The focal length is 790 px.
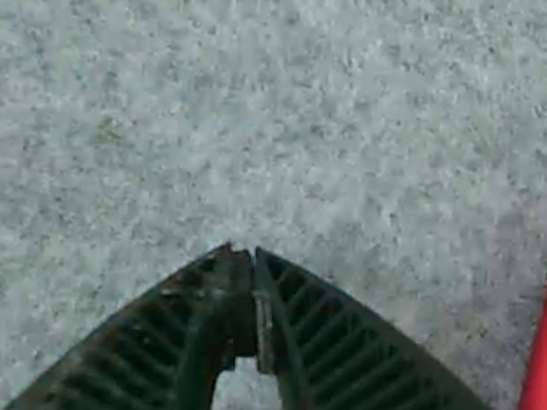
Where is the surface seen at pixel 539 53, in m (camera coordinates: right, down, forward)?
(0.066, -0.038, 0.194)

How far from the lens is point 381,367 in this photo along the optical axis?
103mm

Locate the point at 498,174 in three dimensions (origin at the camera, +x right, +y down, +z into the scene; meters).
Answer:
(0.053, -0.007, 0.185)

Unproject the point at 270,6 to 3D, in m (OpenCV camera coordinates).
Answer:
(-0.001, -0.045, 0.177)

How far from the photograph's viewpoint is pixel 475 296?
0.585 feet

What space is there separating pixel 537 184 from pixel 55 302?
0.112 meters

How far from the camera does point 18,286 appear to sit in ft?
0.506

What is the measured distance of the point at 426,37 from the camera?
0.611 ft

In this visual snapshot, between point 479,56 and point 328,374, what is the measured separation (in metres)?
0.110

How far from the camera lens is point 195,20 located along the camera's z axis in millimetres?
171

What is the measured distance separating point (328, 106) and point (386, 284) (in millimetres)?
41

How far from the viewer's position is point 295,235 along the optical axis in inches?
6.69

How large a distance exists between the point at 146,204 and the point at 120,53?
0.106ft

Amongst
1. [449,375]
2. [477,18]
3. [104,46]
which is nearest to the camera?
[449,375]

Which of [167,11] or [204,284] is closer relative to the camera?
[204,284]

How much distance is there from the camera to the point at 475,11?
19.1 cm

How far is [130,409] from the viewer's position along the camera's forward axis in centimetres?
9.7

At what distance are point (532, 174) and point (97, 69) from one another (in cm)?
10.3

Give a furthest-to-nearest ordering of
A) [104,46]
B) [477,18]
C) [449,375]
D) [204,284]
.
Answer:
[477,18] → [104,46] → [204,284] → [449,375]

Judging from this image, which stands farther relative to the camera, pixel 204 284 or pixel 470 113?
pixel 470 113

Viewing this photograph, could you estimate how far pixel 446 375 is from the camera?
0.101 meters

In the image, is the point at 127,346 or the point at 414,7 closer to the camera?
the point at 127,346

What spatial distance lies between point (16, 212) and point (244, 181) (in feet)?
0.149
